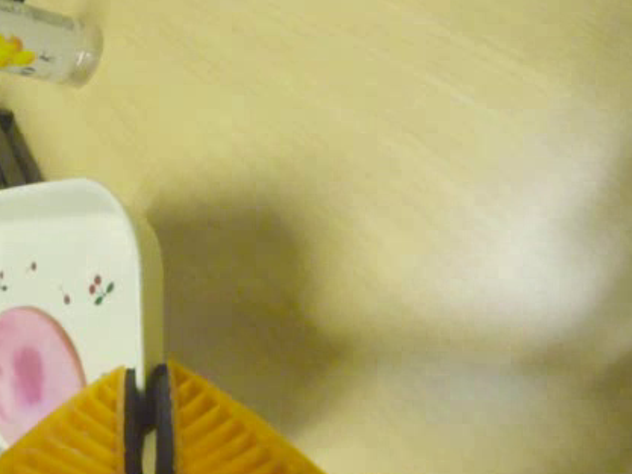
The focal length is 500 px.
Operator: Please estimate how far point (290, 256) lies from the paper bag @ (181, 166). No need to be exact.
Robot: Not in this picture
